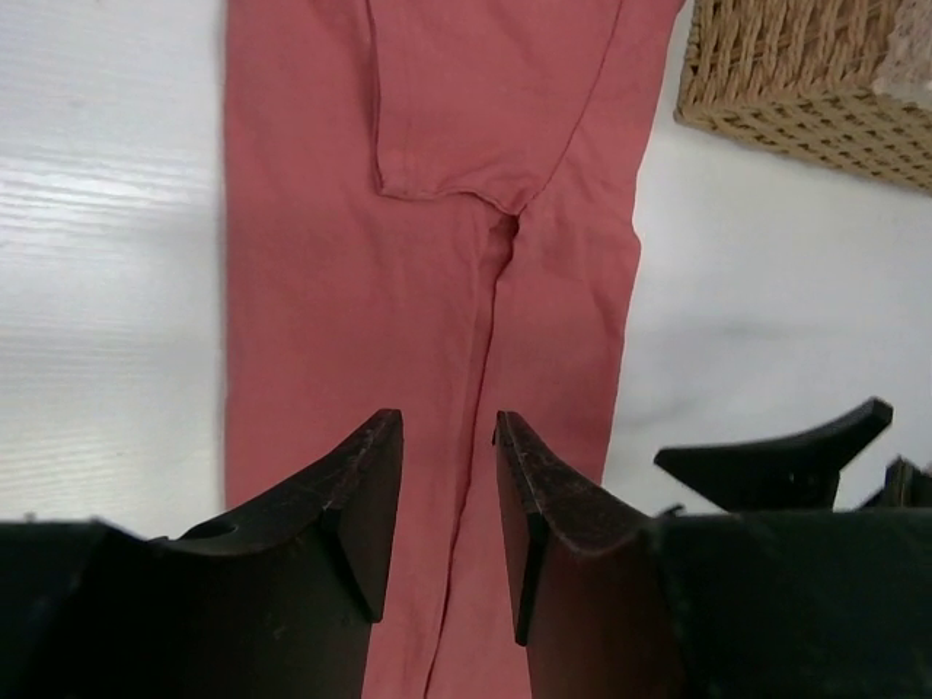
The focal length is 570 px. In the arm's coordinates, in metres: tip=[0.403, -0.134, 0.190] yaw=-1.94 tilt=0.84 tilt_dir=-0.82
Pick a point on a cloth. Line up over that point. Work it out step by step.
Cloth: at (434, 156)
Going straight down, the gripper lands at: (319, 343)
Gap right in the image ≈ 0.065 m
Gap up in the image ≈ 0.099 m
Image right, in the arm's axes = (cos(yaw), sin(yaw)) = (cos(-1.94), sin(-1.94)) = (-0.361, -0.933)
Image up, in the arm's axes = (-sin(yaw), cos(yaw)) = (0.933, -0.361)
Move = gap right × image right + gap up × image up = 0.065 × (-0.361, -0.933) + 0.099 × (0.933, -0.361) = (0.069, -0.096) m
Target = tip + move = (0.403, -0.134) + (0.069, -0.096) = (0.472, -0.230) m
Length of the move = √(0.069² + (-0.096)²) = 0.118 m
Lined up already (within 0.02 m)? 0.118 ≥ 0.02, so no
